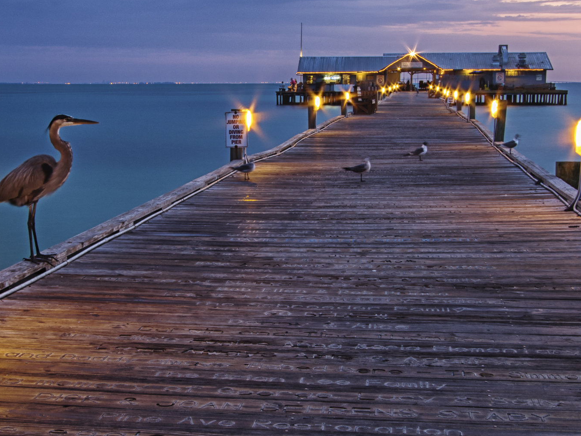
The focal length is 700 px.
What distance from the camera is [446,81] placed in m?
78.0

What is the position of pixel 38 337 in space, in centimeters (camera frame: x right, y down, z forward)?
(-159, 75, 432)

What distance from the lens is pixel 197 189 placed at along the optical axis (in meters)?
10.4

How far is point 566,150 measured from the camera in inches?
1621

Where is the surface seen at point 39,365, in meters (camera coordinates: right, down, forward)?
(-1.42, 0.84, 3.85)

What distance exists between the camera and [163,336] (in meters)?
4.38

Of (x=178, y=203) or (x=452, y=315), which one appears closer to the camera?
(x=452, y=315)

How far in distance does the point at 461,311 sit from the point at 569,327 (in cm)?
69

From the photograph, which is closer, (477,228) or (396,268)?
(396,268)

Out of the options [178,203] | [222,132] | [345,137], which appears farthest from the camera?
[222,132]

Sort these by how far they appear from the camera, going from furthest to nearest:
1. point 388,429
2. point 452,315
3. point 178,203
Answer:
point 178,203 > point 452,315 > point 388,429

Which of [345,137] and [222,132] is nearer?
[345,137]

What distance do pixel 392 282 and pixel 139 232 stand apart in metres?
3.10

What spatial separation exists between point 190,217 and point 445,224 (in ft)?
9.81

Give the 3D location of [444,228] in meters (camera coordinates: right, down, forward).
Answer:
(1.69, 0.12, 7.86)

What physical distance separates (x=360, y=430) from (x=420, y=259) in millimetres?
3477

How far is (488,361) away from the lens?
4.05 meters

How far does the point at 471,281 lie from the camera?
574 centimetres

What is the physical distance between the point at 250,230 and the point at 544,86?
78.1 metres

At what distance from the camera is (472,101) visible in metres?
30.7

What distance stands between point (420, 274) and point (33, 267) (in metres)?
3.25

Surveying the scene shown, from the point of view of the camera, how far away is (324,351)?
416 centimetres

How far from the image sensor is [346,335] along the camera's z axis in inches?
175
